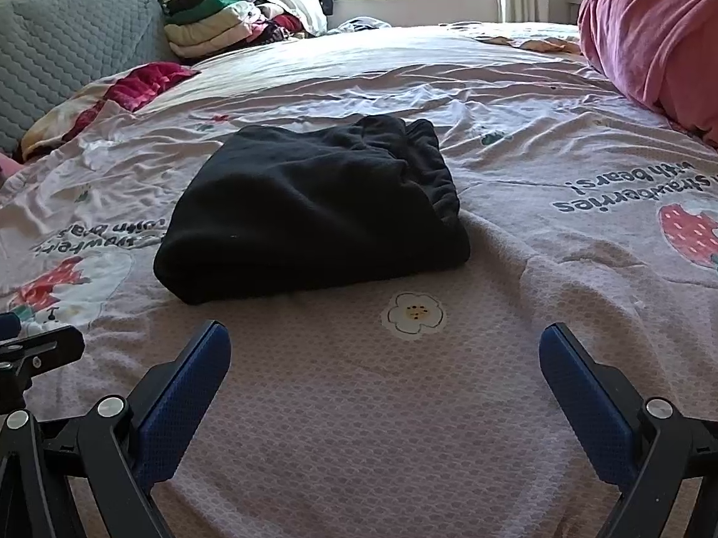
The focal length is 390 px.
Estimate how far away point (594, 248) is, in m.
0.21
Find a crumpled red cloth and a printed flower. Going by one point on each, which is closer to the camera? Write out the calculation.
Crumpled red cloth: pixel (150, 79), depth ≈ 102.8 cm
Printed flower: pixel (414, 314), depth ≈ 20.3 cm
Depths: 20.3 < 102.8
Closer: printed flower
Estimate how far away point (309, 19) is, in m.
2.32
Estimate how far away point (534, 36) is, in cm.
113.9
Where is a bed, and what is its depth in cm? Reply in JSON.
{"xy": [513, 435], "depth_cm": 13.8}
